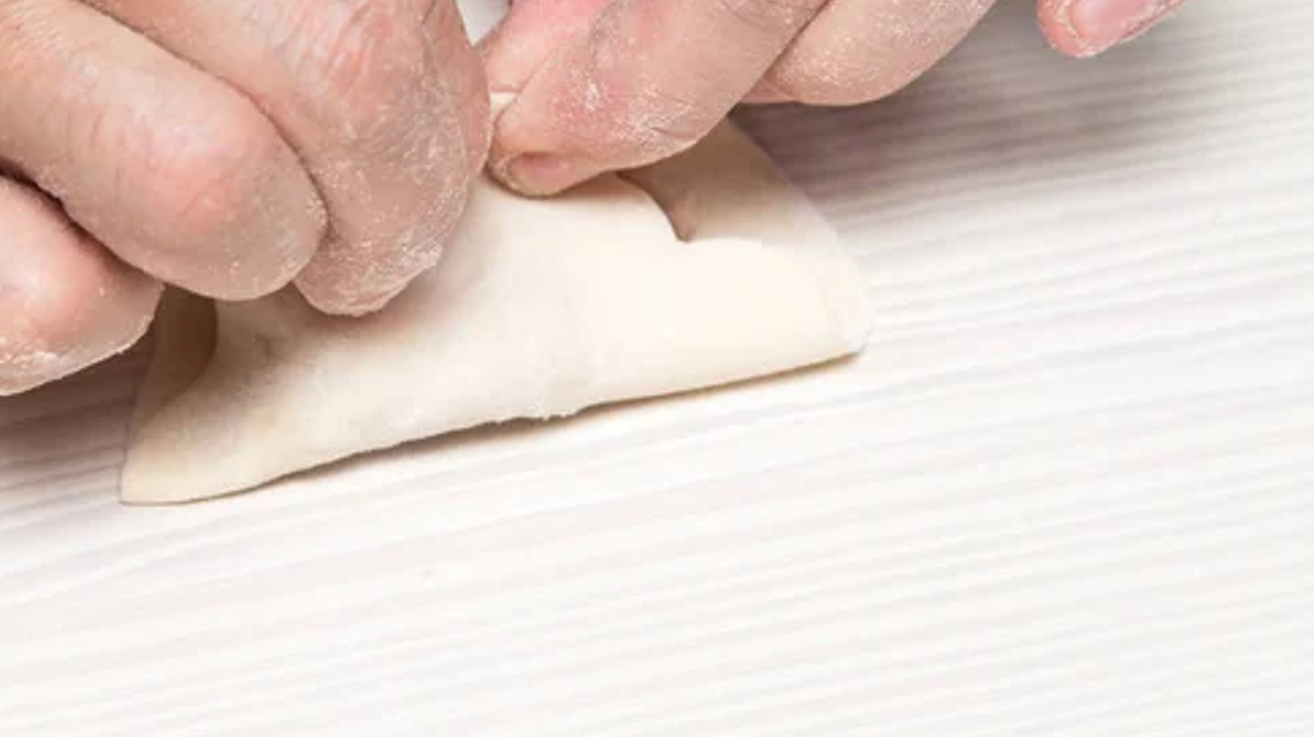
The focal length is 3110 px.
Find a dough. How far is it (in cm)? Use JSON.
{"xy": [507, 326], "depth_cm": 35.3}
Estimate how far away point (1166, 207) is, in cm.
37.8
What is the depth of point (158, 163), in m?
0.310
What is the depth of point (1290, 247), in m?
0.374
